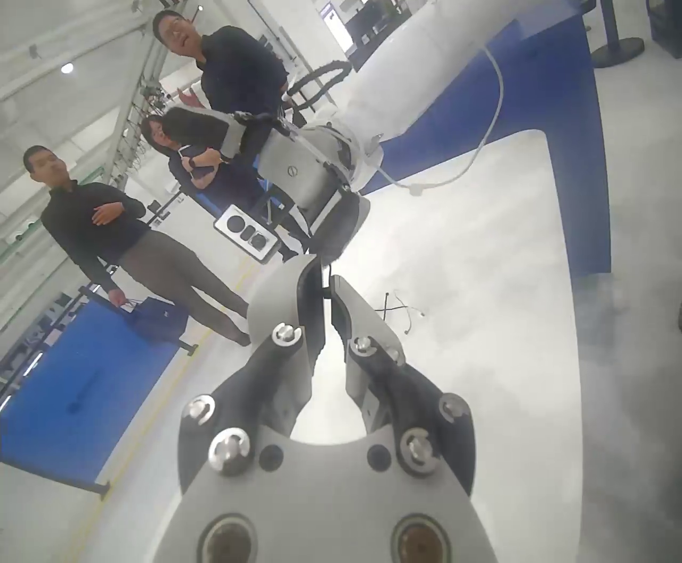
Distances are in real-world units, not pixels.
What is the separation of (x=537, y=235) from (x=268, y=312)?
39.4cm

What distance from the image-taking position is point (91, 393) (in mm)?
2233

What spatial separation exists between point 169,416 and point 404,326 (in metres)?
2.708

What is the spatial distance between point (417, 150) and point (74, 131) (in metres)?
6.076

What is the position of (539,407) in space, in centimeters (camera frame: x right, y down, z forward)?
(19.9, 12.0, 23.1)

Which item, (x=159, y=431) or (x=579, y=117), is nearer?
(x=579, y=117)

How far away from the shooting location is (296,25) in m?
3.486

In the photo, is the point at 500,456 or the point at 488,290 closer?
the point at 500,456

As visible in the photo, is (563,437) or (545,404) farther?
(545,404)

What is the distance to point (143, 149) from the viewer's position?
5.079 meters

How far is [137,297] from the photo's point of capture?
8.995 feet

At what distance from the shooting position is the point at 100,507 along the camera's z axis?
202.9cm

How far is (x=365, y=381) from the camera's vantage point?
80mm

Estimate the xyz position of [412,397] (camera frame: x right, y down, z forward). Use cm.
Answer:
(2.3, 3.2, 7.0)

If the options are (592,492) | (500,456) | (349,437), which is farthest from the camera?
(349,437)

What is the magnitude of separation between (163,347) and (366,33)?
257.97 inches

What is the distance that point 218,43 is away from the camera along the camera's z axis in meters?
1.198

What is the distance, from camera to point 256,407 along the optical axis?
6.9 centimetres

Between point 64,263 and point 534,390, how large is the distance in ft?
15.767

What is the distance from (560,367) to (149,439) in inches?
120.76

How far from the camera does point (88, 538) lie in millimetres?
1830

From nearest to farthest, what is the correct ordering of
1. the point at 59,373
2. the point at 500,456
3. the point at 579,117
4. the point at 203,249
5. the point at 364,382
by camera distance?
the point at 364,382, the point at 500,456, the point at 579,117, the point at 59,373, the point at 203,249

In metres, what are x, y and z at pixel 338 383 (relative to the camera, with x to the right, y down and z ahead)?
(0.011, 0.162, 0.406)
